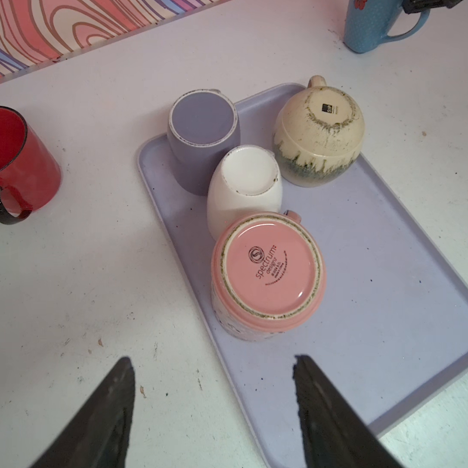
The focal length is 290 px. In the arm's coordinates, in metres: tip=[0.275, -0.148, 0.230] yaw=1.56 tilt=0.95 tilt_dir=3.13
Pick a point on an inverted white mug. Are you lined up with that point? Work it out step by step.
Inverted white mug: pixel (243, 180)
Spot straight below the gripper: (212, 375)
Gap right in the image: about 0.027 m
Gap up in the image: about 0.143 m
Image right, in the arm's axes = (cos(yaw), sin(yaw)) = (cos(1.56), sin(1.56)) = (0.011, 1.000)
Image up, in the arm's axes = (-sin(yaw), cos(yaw)) = (-1.000, 0.011)
Move = gap right * image right + gap up * image up = 0.027 * (0.011, 1.000) + 0.143 * (-1.000, 0.011) = (-0.143, 0.029) m
Goal = tip + move = (0.275, -0.148) + (-0.143, 0.029) = (0.132, -0.119) m
Length of the move = sqrt((-0.143)^2 + 0.029^2) = 0.146 m
Lined up (within 0.02 m)? 0.146 >= 0.02, so no
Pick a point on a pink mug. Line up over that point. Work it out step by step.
Pink mug: pixel (268, 270)
Spot straight below the gripper: (212, 375)
Gap right in the image: about 0.041 m
Gap up in the image: about 0.064 m
Image right, in the arm's axes = (cos(yaw), sin(yaw)) = (cos(1.56), sin(1.56)) = (0.011, 1.000)
Image up, in the arm's axes = (-sin(yaw), cos(yaw)) = (-1.000, 0.011)
Move = gap right * image right + gap up * image up = 0.041 * (0.011, 1.000) + 0.064 * (-1.000, 0.011) = (-0.064, 0.042) m
Goal = tip + move = (0.275, -0.148) + (-0.064, 0.042) = (0.211, -0.106) m
Length of the move = sqrt((-0.064)^2 + 0.042^2) = 0.077 m
Lined up to begin with (within 0.02 m)? 0.077 >= 0.02, so no
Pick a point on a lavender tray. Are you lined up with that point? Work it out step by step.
Lavender tray: pixel (426, 314)
Spot straight below the gripper: (212, 375)
Gap right in the image: about 0.227 m
Gap up in the image: about 0.052 m
Image right, in the arm's axes = (cos(yaw), sin(yaw)) = (cos(1.56), sin(1.56)) = (0.011, 1.000)
Image up, in the arm's axes = (-sin(yaw), cos(yaw)) = (-1.000, 0.011)
Move = gap right * image right + gap up * image up = 0.227 * (0.011, 1.000) + 0.052 * (-1.000, 0.011) = (-0.050, 0.228) m
Goal = tip + move = (0.275, -0.148) + (-0.050, 0.228) = (0.225, 0.080) m
Length of the move = sqrt((-0.050)^2 + 0.228^2) = 0.233 m
Lined up (within 0.02 m)? 0.233 >= 0.02, so no
